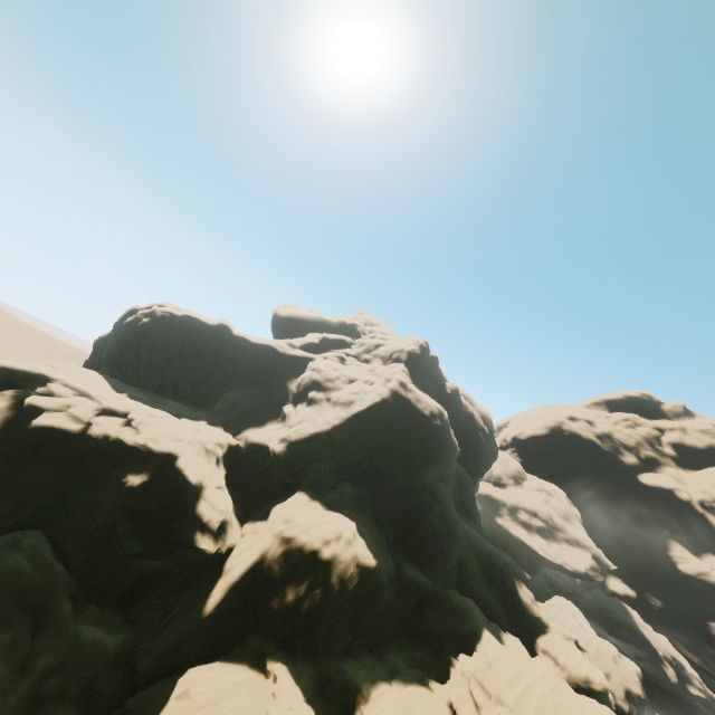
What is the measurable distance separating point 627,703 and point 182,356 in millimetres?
74735

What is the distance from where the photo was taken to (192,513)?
24.8 m

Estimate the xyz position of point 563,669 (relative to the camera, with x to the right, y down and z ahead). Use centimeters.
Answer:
(2137, 3237, 3706)

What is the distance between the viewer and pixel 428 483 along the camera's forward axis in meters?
43.1

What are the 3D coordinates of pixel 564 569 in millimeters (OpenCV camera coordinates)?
(40977, 41860, 70688)

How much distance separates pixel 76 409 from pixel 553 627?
5468 centimetres

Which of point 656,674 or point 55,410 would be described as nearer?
point 55,410

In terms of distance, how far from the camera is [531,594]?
44.2 metres

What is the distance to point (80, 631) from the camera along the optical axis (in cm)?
2089

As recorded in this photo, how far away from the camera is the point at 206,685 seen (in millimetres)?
19359

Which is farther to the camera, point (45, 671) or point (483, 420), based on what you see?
point (483, 420)

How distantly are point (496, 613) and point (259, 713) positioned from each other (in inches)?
1226

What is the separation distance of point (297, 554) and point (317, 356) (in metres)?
29.8

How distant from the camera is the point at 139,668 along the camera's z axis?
20.6 metres

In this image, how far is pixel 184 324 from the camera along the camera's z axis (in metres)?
48.5

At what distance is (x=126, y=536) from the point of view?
24.0 meters

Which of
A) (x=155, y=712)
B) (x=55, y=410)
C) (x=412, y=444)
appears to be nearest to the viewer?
(x=155, y=712)

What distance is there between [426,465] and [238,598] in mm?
23234

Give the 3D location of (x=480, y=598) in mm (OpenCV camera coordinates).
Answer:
(13651, 26622, 39531)

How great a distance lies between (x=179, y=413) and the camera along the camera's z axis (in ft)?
126

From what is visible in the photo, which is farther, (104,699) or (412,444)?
(412,444)

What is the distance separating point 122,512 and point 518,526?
80384 millimetres

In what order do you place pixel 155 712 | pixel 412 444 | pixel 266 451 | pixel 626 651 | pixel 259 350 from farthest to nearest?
1. pixel 626 651
2. pixel 259 350
3. pixel 412 444
4. pixel 266 451
5. pixel 155 712
